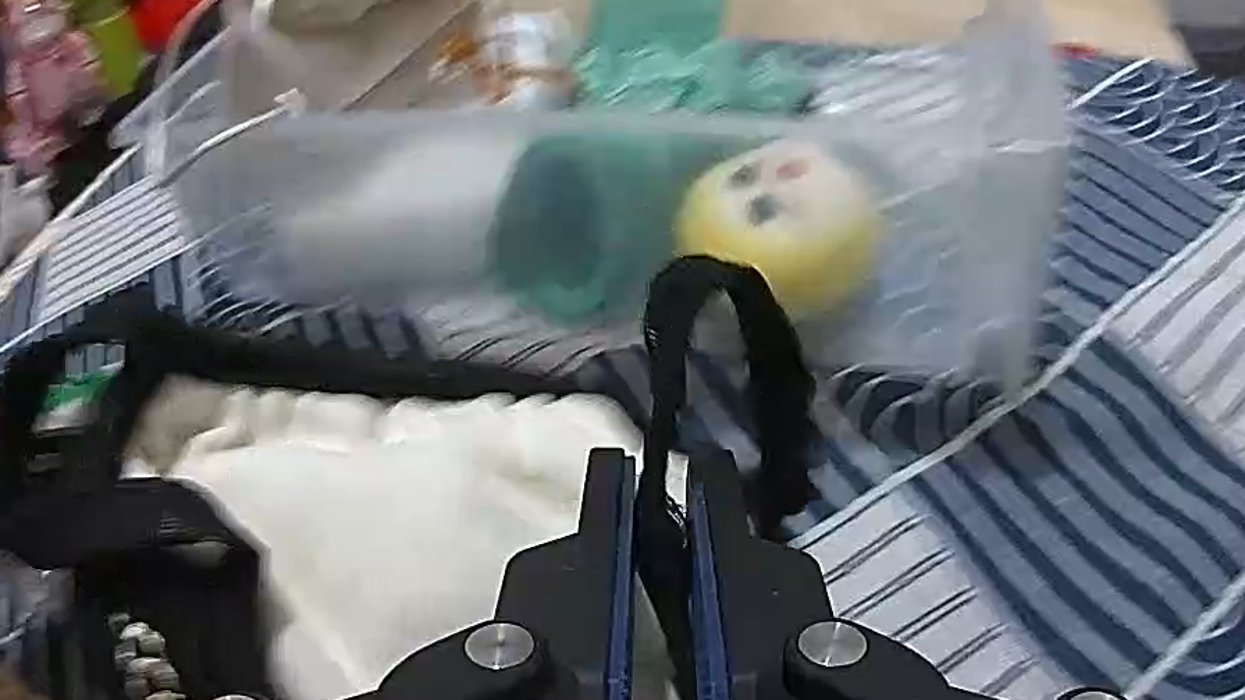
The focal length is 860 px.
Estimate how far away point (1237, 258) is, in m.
0.20
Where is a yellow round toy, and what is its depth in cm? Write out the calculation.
Location: (792, 210)
Edges: (705, 172), (871, 270)
Apparent span = √((871 − 705)² + (270 − 172)²) = 193 px
Actual span ≈ 4.2 cm
Distance from the camera = focal length × actual span / apparent span = 860 × 4.2 / 193 = 18.7 cm
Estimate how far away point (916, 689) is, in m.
0.07
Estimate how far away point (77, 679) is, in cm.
15.9
